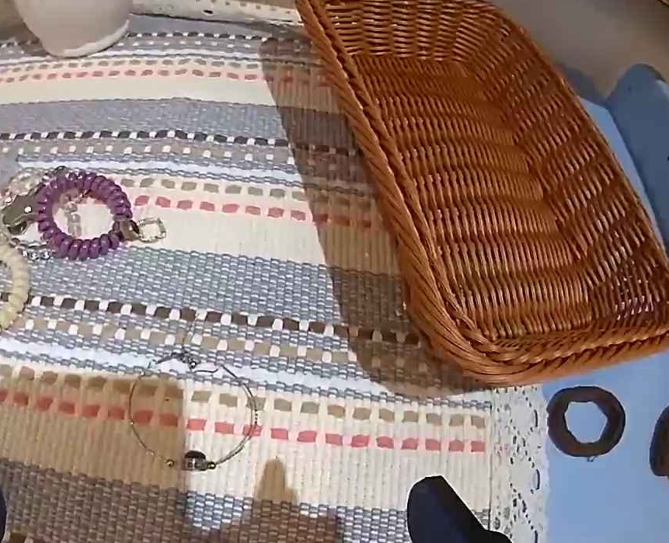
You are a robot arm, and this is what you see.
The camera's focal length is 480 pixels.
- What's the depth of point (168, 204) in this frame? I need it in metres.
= 0.259
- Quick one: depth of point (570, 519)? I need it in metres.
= 0.218
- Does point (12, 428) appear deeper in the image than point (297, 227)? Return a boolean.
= False
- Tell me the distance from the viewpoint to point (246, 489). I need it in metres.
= 0.194
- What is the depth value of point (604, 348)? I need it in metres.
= 0.200
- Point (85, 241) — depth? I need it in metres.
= 0.228
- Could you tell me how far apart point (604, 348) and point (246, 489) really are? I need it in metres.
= 0.179
